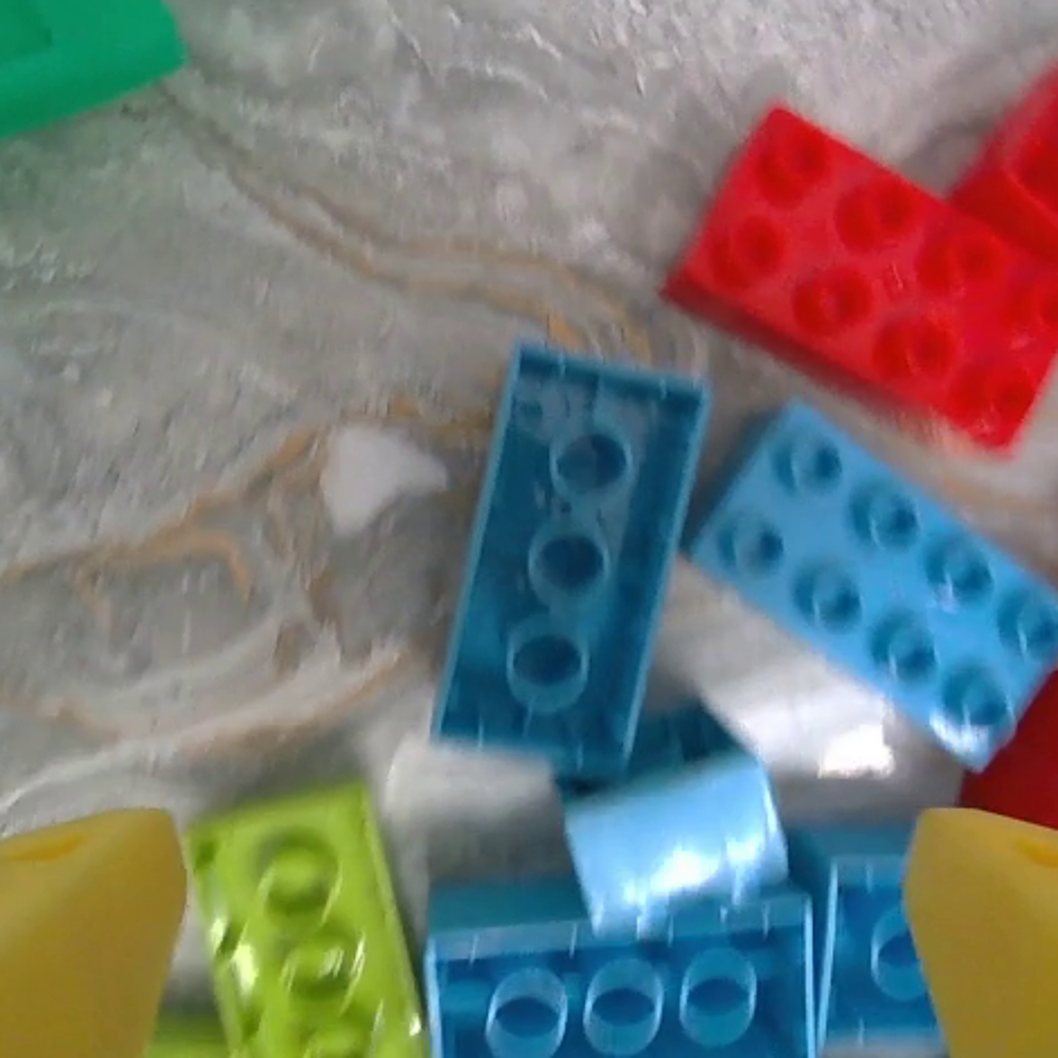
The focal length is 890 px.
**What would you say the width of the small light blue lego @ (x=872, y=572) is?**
3.1 cm

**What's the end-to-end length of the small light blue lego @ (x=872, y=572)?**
6.5 cm

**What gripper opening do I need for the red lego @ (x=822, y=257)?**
3.3 cm

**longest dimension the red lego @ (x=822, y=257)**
6.3 cm

